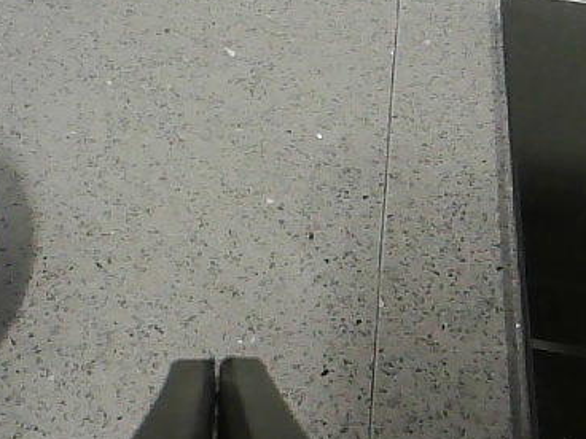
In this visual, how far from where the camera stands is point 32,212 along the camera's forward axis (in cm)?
35.6

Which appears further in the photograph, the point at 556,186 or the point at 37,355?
the point at 556,186

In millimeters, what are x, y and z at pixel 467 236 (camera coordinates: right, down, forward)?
(81, 8, 376)

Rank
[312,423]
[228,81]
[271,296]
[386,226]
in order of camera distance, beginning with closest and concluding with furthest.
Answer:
[312,423] < [271,296] < [386,226] < [228,81]

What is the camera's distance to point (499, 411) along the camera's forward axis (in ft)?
1.043

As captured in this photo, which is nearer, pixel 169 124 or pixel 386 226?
pixel 386 226

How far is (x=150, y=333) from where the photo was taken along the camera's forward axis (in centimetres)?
32.2

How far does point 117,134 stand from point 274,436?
322 mm

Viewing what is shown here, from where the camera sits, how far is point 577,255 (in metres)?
0.369

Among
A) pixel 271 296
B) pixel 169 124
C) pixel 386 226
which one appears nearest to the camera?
pixel 271 296

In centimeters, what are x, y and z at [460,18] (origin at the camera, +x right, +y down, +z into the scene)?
(10.1, -12.2, 48.9)

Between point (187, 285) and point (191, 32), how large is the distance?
0.593ft

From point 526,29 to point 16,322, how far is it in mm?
338

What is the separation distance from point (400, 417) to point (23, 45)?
0.288 metres

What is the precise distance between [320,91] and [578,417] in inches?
8.24

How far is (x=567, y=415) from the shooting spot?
0.315 metres

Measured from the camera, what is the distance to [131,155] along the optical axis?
38.7 cm

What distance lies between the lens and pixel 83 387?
30.2 centimetres

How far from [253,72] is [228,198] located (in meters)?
0.096

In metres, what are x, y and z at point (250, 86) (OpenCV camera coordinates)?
(-0.023, -0.073, 0.429)

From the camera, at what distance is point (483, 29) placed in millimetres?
484

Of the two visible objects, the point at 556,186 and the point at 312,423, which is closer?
the point at 312,423

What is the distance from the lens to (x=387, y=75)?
447mm
